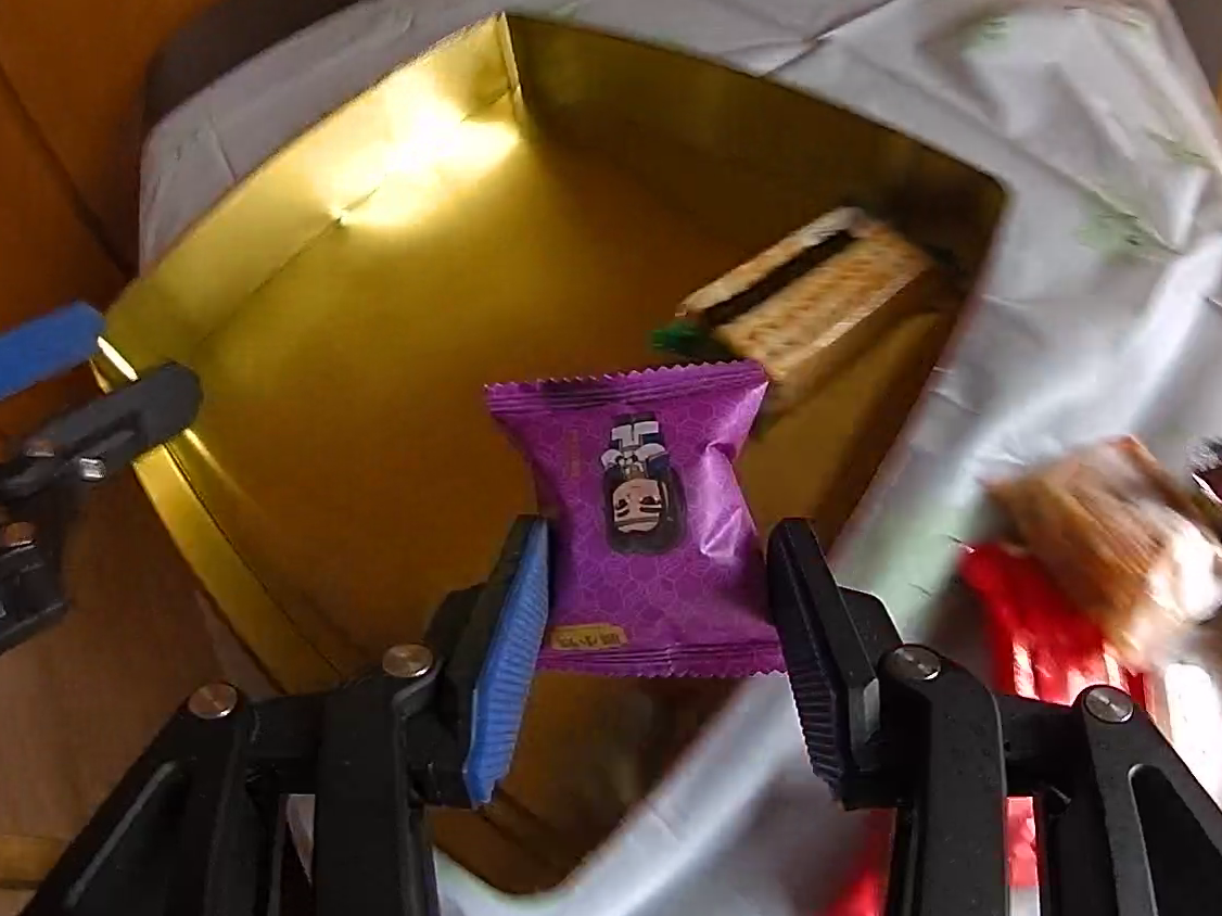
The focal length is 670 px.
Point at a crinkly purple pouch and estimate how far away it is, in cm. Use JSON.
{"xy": [659, 568], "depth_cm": 10.9}
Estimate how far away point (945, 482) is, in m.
0.203
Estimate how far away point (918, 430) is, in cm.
21.7
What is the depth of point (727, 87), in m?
0.278
